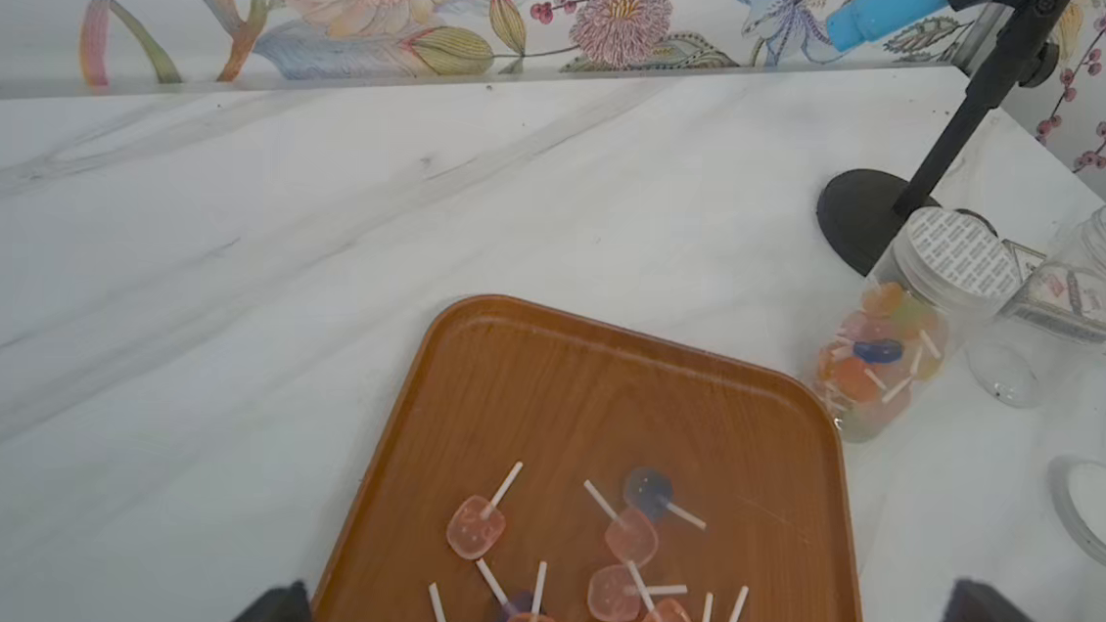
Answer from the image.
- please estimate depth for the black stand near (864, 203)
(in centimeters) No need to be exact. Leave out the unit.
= 48
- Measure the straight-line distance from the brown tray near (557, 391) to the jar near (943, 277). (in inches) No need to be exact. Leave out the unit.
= 7
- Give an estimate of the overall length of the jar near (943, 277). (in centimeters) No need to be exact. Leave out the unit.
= 12
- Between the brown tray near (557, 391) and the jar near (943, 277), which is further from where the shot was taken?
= brown tray
